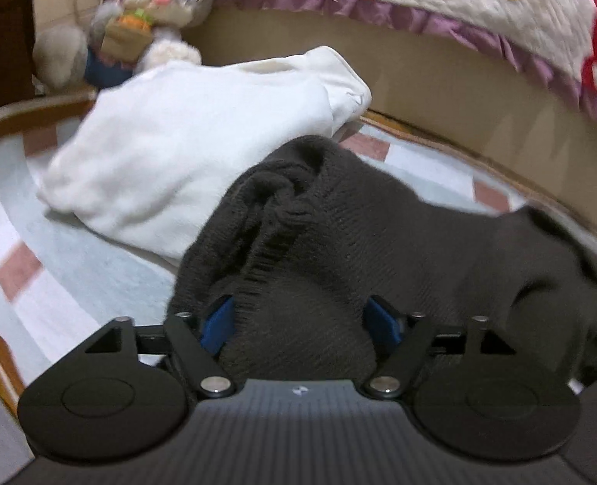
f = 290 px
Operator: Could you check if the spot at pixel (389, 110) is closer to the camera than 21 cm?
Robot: No
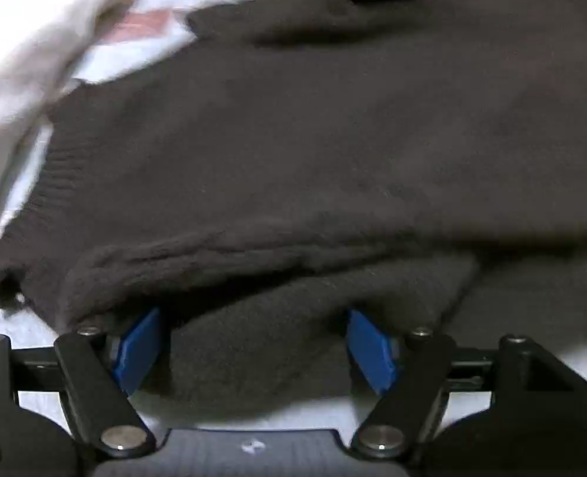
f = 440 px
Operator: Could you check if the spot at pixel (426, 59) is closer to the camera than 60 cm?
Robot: Yes
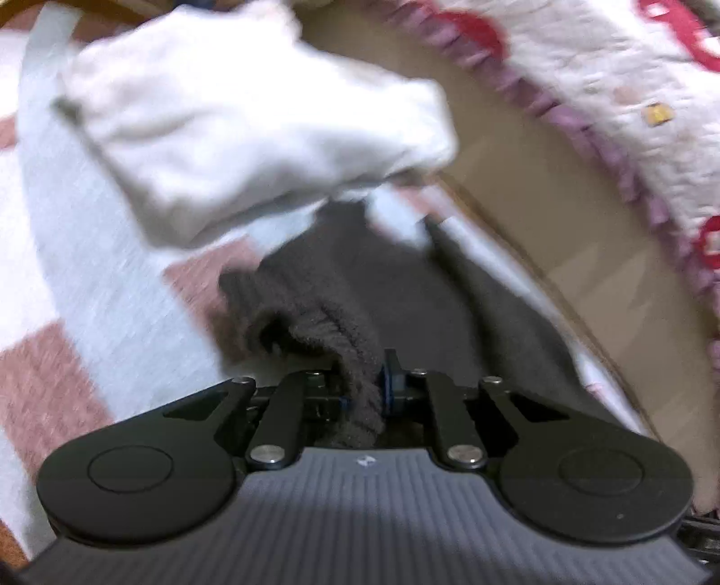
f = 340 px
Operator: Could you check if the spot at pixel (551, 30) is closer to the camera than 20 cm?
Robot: No
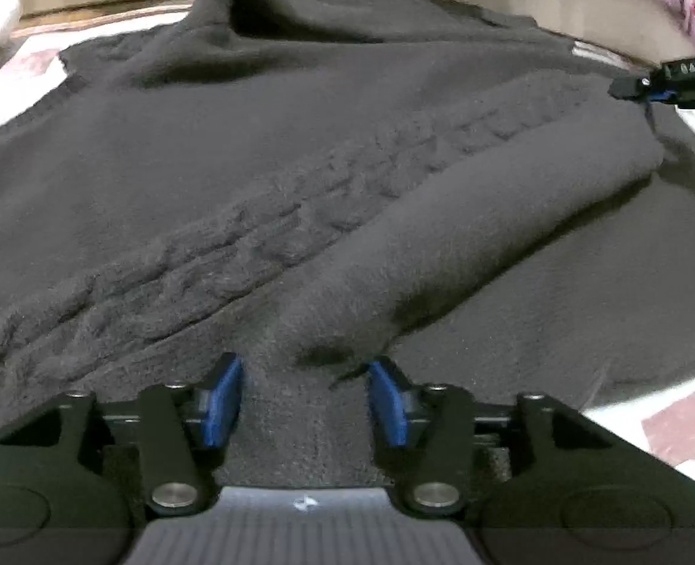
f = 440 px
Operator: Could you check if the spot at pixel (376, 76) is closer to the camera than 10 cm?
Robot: No
